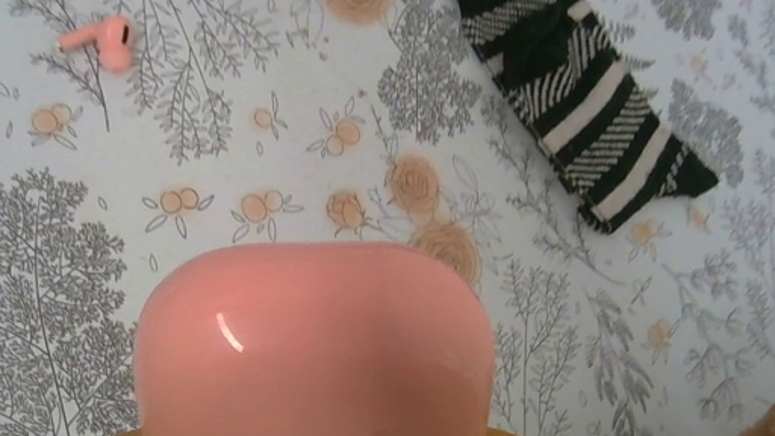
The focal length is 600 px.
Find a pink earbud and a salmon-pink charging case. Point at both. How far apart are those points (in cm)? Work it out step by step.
Pink earbud: at (108, 34), depth ~ 24.9 cm
Salmon-pink charging case: at (314, 379), depth ~ 6.6 cm
Offset in the image plane ~ 13.4 cm
Depth offset = 24.9 - 6.6 = 18.3 cm
Total distance = sqrt(offset in the image plane**2 + depth offset**2) = sqrt(13.4**2 + 18.3**2) = 22.7 cm
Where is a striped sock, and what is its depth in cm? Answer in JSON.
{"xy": [532, 28], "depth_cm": 32.3}
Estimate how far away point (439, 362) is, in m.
0.067
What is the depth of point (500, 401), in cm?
29.9
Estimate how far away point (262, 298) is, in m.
0.068
